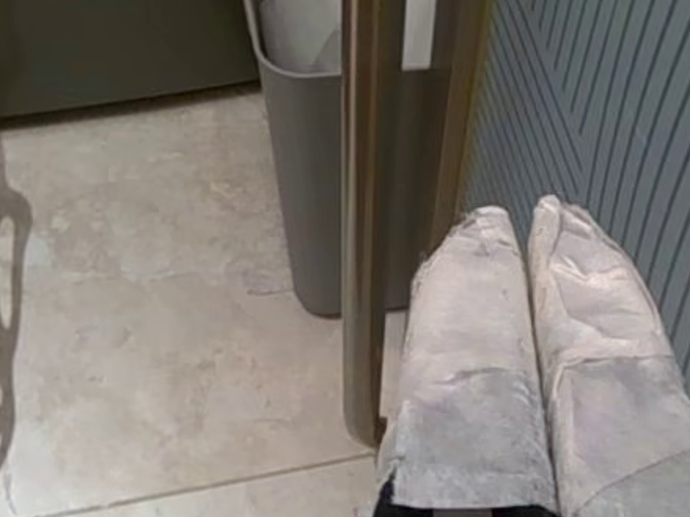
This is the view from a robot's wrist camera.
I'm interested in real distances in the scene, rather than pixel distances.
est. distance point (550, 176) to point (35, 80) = 24.3in
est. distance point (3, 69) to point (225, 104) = 7.7in
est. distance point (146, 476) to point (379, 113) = 17.2in
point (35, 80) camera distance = 35.8in
